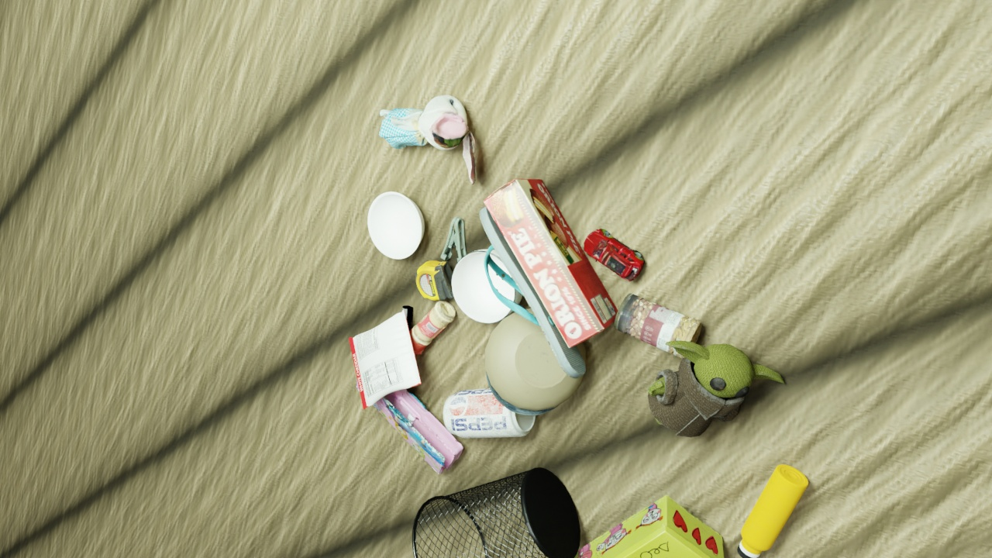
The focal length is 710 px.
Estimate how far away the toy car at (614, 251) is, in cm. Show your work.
Endpoints: (586, 236), (641, 272)
Physical size ≈ 9.2 cm
Apparent size = √((641 − 586)² + (272 − 236)²) = 66 px
Distance = focal length × physical size ÷ apparent size = 710 × 9.2 ÷ 66 = 99.0 cm
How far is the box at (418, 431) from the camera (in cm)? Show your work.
Endpoints: (388, 395), (453, 463)
Physical size ≈ 16.5 cm
Apparent size = √((453 − 388)² + (463 − 395)²) = 94 px
Distance = focal length × physical size ÷ apparent size = 710 × 16.5 ÷ 94 = 124.6 cm
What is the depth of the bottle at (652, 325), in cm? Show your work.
Endpoints: (619, 310), (696, 341)
Physical size ≈ 11.4 cm
Apparent size = √((696 − 619)² + (341 − 310)²) = 83 px
Distance = focal length × physical size ÷ apparent size = 710 × 11.4 ÷ 83 = 97.5 cm
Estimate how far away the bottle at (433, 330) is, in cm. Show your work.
Endpoints: (452, 305), (413, 346)
Physical size ≈ 9.6 cm
Apparent size = √((452 − 413)² + (346 − 305)²) = 57 px
Distance = focal length × physical size ÷ apparent size = 710 × 9.6 ÷ 57 = 119.6 cm
